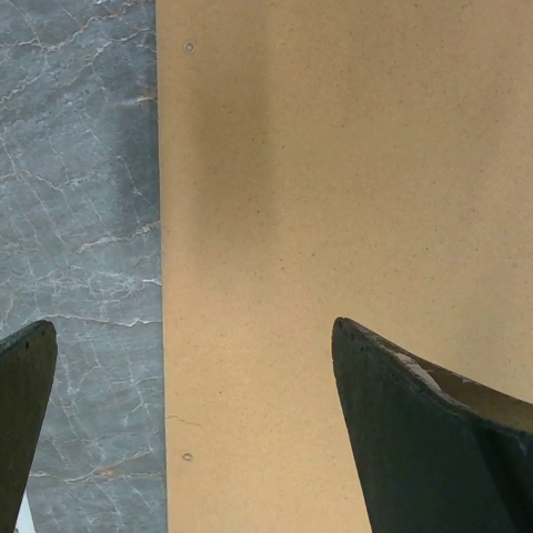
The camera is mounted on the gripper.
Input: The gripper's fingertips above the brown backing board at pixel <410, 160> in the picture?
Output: no
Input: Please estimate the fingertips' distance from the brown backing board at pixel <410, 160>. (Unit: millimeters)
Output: ~111 mm
